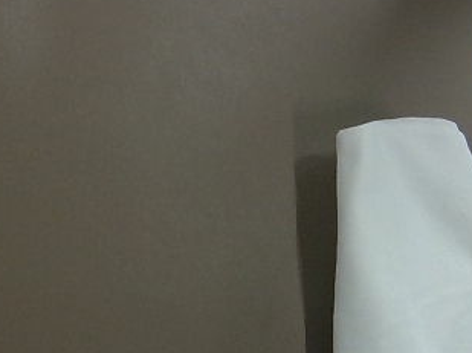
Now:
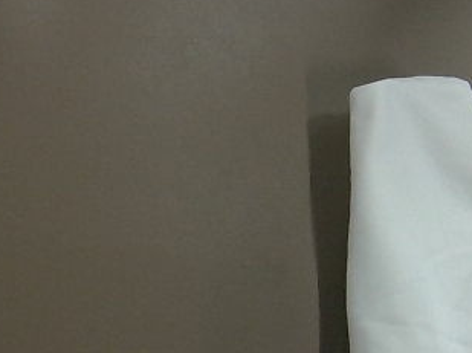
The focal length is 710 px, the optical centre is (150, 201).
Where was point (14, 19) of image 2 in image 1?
[0, 64]
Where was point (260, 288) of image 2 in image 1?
[246, 332]
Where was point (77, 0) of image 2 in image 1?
[63, 44]
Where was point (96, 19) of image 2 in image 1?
[83, 62]
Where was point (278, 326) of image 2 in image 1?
out of view
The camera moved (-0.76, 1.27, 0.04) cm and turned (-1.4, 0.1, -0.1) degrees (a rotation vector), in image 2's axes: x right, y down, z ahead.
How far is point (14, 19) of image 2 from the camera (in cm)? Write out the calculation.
In image 1: (0, 64)
Lens distortion: small
Without the rotation = (0, 64) rotated by (1.4, -0.1, 0.1) degrees = (-2, 46)
Disparity in y = 46 - 19 = 27 px
Pixels from centre = 46 - 201 = -155 px
Depth = (focal length × move down - pixels from centre × move ahead) / disparity = (710 × 1.27 - (-155) × 0.04) / 27 = (901.7 - (-6.2)) / 27 = 907.9 / 27 = 33.6 cm
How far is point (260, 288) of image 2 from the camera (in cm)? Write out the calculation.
In image 1: (246, 332)
Lens distortion: small
Without the rotation = (246, 332) rotated by (1.4, -0.1, 0.1) degrees = (244, 314)
Disparity in y = 314 - 288 = 26 px
Pixels from centre = 314 - 201 = 113 px
Depth = (focal length × move down - pixels from centre × move ahead) / disparity = (710 × 1.27 - 113 × 0.04) / 26 = (901.7 - 4.52) / 26 = 897.18 / 26 = 34.5 cm
